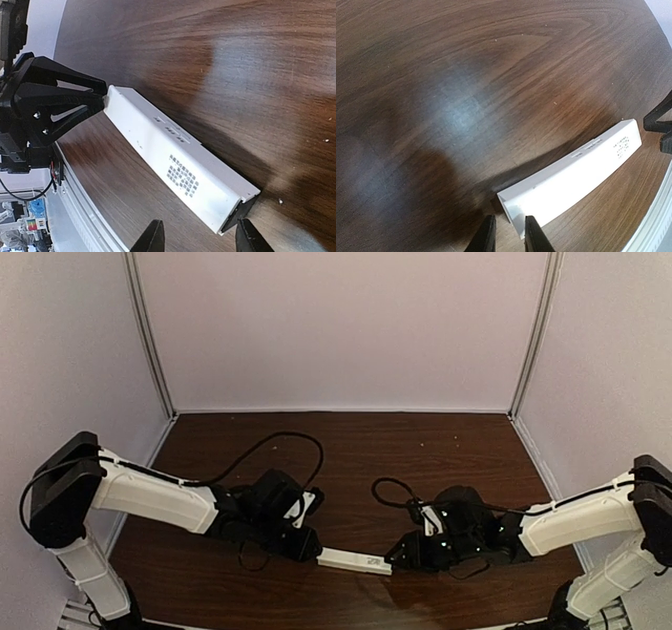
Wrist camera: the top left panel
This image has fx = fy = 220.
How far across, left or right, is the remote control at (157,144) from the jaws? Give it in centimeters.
The lateral offset of the remote control at (157,144) from the gripper fingertips is 2.8cm to the left.
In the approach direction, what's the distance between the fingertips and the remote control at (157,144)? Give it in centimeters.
Along the gripper's pointing direction, the remote control at (157,144) lies ahead of the fingertips by 5.6cm.
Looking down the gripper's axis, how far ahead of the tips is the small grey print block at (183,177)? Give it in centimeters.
For the fingertips to be even with the small grey print block at (183,177), the arm must advance 3.4cm.
